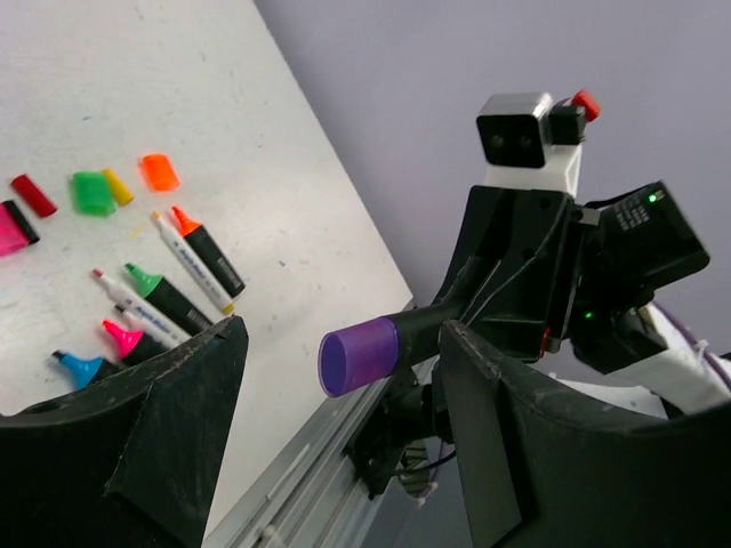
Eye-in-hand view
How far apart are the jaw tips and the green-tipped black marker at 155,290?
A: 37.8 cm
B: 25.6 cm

B

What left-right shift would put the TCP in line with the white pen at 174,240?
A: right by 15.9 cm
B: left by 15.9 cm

B

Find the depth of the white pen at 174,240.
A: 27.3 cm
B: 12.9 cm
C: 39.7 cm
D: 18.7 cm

C

